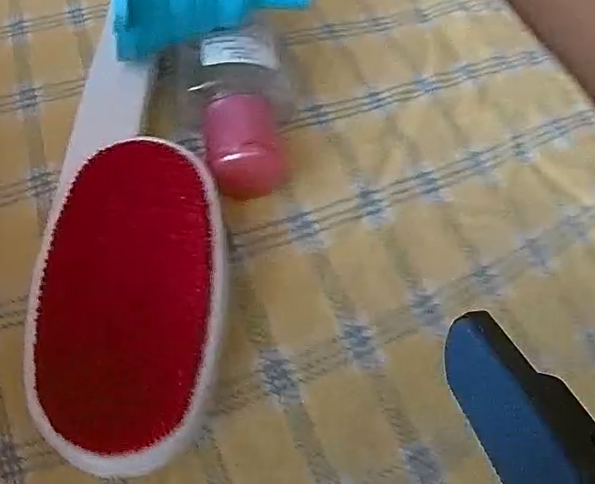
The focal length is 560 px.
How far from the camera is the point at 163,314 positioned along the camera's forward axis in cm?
15.0

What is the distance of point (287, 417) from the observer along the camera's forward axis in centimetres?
16.7

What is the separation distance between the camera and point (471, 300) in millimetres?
200

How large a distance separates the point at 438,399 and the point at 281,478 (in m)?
0.057

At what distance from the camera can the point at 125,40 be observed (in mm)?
171

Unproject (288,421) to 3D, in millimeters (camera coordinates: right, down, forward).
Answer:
(-1, 55, 167)

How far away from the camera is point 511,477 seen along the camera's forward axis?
8.6 centimetres

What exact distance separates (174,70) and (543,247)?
0.164 meters

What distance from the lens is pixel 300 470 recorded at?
0.523ft

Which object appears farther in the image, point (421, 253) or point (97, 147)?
point (421, 253)

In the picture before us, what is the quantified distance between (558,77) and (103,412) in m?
0.272

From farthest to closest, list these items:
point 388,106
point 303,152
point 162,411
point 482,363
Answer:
1. point 388,106
2. point 303,152
3. point 162,411
4. point 482,363

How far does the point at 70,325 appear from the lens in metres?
0.143

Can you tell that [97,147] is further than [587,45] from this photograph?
No

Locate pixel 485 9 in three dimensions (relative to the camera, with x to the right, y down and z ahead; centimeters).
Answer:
(11.4, -13.0, 29.4)

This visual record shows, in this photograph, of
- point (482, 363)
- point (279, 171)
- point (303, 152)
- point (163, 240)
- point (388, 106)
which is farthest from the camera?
point (388, 106)

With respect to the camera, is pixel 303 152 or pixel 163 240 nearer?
pixel 163 240

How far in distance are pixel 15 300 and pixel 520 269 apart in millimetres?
185

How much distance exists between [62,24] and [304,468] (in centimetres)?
21.5

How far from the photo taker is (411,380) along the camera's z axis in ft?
0.592

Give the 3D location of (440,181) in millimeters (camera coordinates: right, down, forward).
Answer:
(59, -23, 225)

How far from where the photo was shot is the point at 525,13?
31.9 centimetres

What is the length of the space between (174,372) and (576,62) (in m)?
0.286
